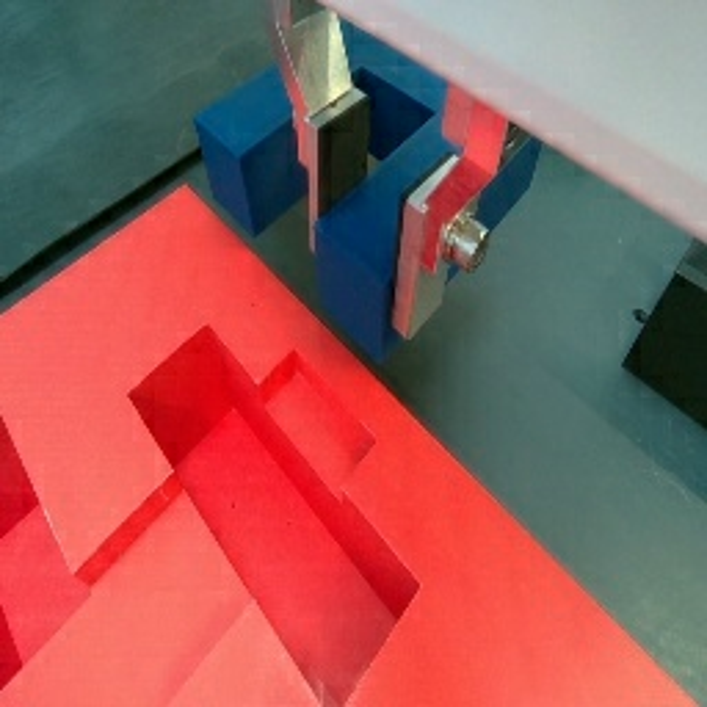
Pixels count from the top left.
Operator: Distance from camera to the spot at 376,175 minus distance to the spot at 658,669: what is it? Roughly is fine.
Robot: 0.06 m
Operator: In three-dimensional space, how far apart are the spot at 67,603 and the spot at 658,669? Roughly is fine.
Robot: 0.19 m
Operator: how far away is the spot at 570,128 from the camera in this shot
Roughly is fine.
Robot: 0.06 m
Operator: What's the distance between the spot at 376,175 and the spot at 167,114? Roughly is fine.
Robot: 0.20 m
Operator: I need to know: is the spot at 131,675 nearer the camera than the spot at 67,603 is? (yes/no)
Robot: Yes
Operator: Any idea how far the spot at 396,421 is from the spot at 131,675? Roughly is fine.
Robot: 0.09 m
